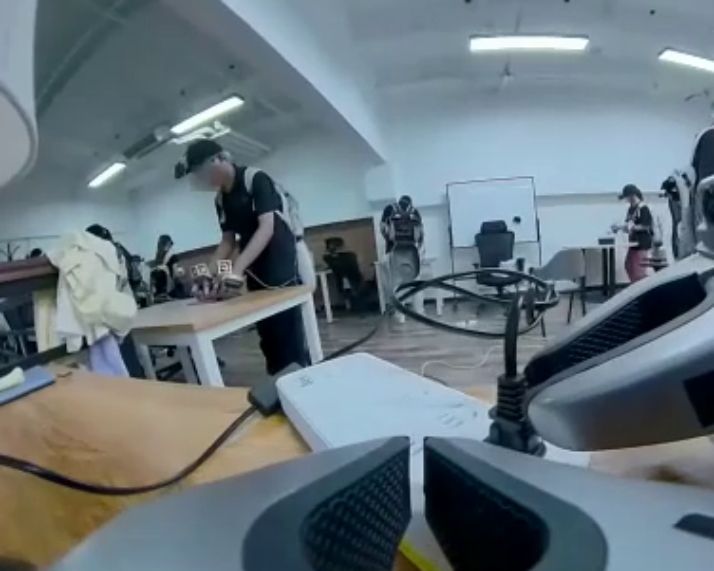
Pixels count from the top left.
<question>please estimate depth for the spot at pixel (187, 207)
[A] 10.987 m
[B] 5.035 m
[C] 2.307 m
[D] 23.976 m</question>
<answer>[B] 5.035 m</answer>
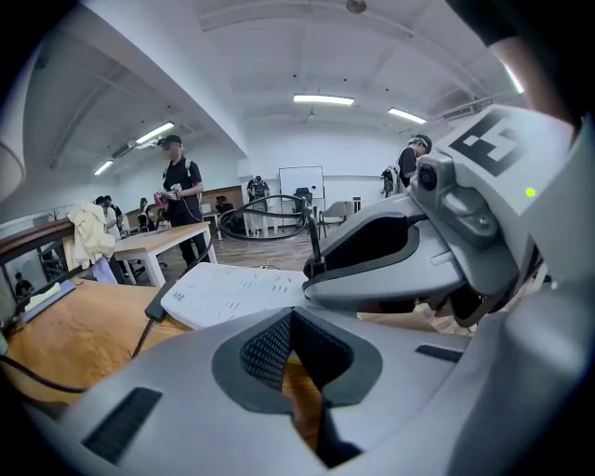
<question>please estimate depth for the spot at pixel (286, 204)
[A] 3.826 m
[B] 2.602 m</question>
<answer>[A] 3.826 m</answer>
